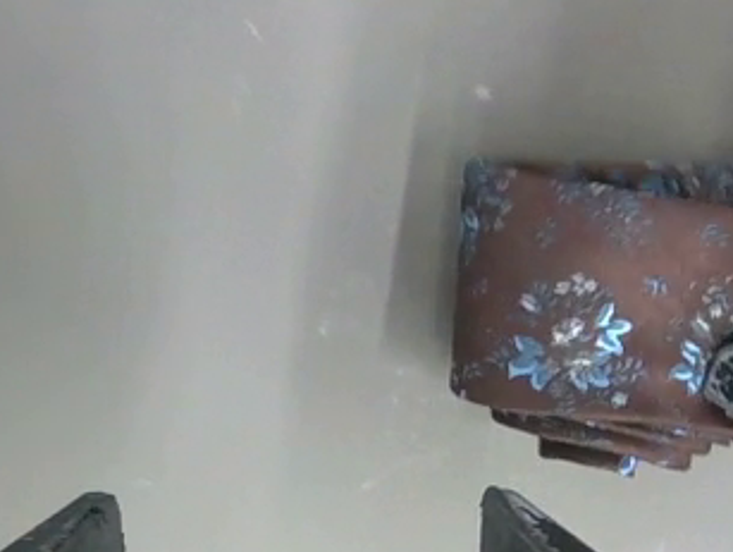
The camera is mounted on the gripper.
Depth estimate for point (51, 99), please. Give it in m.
About 0.229 m
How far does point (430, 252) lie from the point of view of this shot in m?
About 0.257 m
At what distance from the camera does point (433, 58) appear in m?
About 0.248 m
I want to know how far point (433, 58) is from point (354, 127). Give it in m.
About 0.026 m
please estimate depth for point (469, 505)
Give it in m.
About 0.272 m
